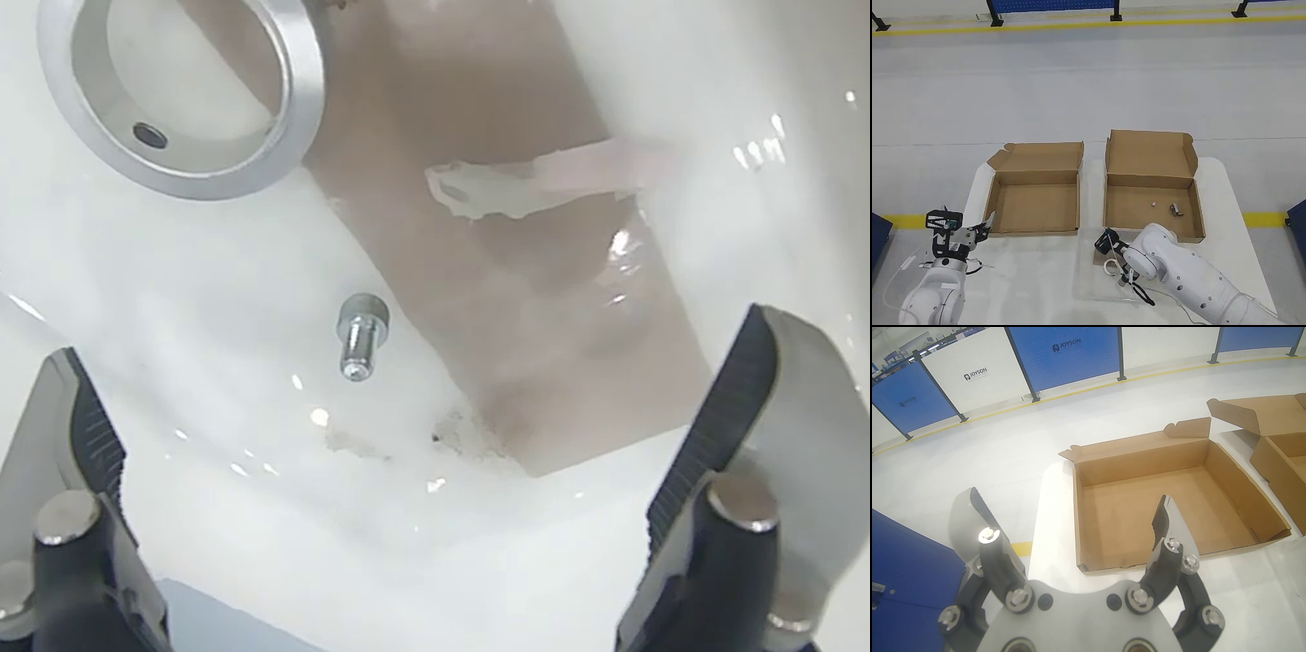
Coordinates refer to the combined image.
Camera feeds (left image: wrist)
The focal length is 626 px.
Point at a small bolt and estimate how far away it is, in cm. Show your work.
Position in the image: (356, 340)
Edges: (363, 293), (363, 381)
Span in the image = 381 - 293 = 88 px
Actual span ~ 2.2 cm
Depth = focal length * actual span / span in the image = 626 * 2.2 / 88 = 15.7 cm
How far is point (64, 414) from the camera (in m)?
0.101
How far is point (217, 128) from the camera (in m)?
0.129
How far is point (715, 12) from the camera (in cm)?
11.6
